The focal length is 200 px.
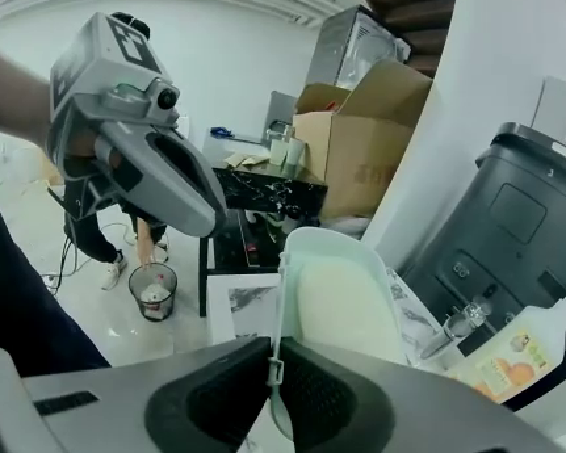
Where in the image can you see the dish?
[344, 300]

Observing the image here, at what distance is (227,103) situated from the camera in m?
2.630

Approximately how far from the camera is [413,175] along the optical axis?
672 mm

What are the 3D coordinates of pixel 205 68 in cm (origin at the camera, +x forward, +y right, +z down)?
(230.5, -106.8, -222.6)

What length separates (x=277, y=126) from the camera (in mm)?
2875

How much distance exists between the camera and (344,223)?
1.098m

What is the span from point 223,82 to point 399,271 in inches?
123.15

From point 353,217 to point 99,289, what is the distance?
5.213 ft

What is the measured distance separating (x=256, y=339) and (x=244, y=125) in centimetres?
324.1

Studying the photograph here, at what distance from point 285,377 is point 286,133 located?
1.201 metres

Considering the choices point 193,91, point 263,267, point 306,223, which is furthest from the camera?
point 193,91

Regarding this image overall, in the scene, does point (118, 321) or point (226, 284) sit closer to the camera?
point (226, 284)

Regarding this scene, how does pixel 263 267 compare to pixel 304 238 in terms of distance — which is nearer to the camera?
pixel 304 238

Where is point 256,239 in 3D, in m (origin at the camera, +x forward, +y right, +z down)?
(1.199, -0.160, 0.079)

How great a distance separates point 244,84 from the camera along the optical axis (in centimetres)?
257.4

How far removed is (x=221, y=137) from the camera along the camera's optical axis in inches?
48.11

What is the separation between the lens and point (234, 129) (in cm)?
283.9

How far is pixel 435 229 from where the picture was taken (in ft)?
2.973
